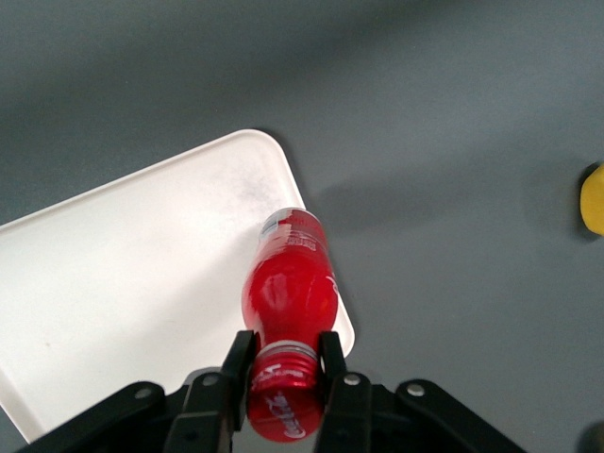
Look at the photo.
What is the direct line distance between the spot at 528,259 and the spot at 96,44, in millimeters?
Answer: roughly 478 millimeters
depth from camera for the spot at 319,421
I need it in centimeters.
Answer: It's roughly 12.1 centimeters from the lens.
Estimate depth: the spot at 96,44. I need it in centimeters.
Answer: The camera is 31.6 centimeters from the spot at 96,44.
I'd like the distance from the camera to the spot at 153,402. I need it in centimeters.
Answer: I'd say 10.2 centimeters.
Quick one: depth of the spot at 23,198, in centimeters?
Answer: Somewhere near 34.1 centimeters.
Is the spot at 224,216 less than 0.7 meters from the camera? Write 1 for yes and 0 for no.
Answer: 1
